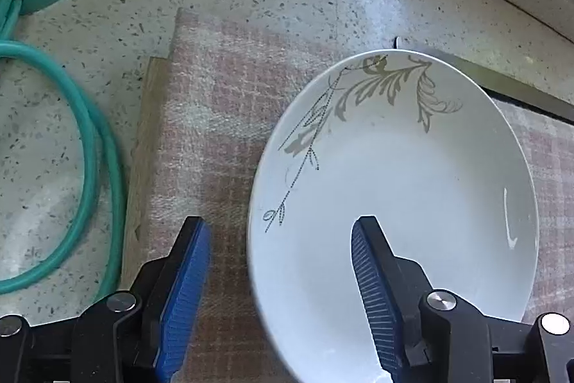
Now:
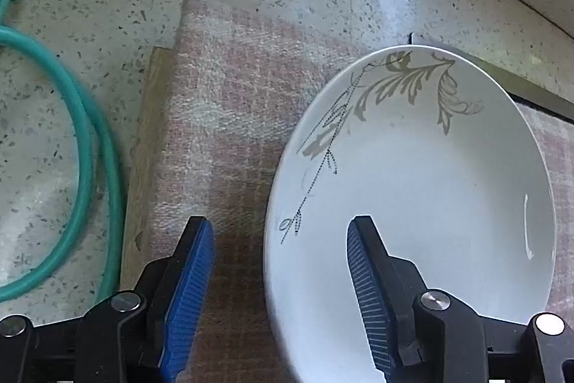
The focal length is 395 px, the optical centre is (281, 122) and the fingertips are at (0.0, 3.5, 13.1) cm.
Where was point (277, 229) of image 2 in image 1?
[260, 220]
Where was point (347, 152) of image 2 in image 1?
[328, 149]
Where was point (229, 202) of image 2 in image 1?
[219, 196]
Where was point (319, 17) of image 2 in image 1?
[306, 25]
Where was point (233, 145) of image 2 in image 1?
[223, 145]
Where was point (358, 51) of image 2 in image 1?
[340, 56]
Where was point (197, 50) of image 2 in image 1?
[189, 59]
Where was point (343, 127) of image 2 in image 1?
[324, 127]
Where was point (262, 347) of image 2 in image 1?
[251, 330]
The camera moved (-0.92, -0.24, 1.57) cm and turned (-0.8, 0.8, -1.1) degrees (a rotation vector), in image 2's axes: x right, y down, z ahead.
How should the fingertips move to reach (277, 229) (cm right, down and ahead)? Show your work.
Same point in image 1: (260, 220)
Lens distortion: small
Corrected for the turn = (260, 220) rotated by (0.8, -0.8, 1.1) degrees = (253, 214)
Shift in x = 253 - 277 = -24 px
Pixels from centre = 253 - 281 = -28 px
Depth = (focal length * move right - pixels from centre * move ahead) / shift = (395 * (-0.92) - (-28) * 1.57) / (-24) = (-363.4 - (-43.96)) / (-24) = -319.44 / (-24) = 13.3 cm
Right of the camera = (x - centre x) * depth / focal length = (277 - 281) * 13.3 / 395 = -0.1 cm
Down from the camera = (y - centre y) * depth / focal length = (229 - 122) * 13.3 / 395 = 3.6 cm
Offset = (right, down, depth) - fingertips = (-0.1, 3.6, 13.3) - (0.0, 3.5, 13.1) = (-0.1, 0.1, 0.2) cm
Would closing now pinch that exact spot? yes
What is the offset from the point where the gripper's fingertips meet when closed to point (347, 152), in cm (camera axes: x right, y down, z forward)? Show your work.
Same point in image 1: (328, 149)
Lens distortion: small
Corrected for the turn = (328, 149) rotated by (0.8, -0.8, 1.1) degrees = (322, 144)
Shift in x = 322 - 347 = -25 px
Pixels from centre = 322 - 281 = 41 px
Depth = (focal length * move right - pixels from centre * move ahead) / shift = (395 * (-0.92) - 41 * 1.57) / (-25) = (-363.4 - 64.37) / (-25) = -427.77 / (-25) = 17.1 cm
Right of the camera = (x - centre x) * depth / focal length = (347 - 281) * 17.1 / 395 = 2.9 cm
Down from the camera = (y - centre y) * depth / focal length = (152 - 122) * 17.1 / 395 = 1.3 cm
Offset = (right, down, depth) - fingertips = (2.9, 1.3, 17.1) - (0.0, 3.5, 13.1) = (2.9, -2.2, 4.0) cm
Would closing now pinch that exact spot? no
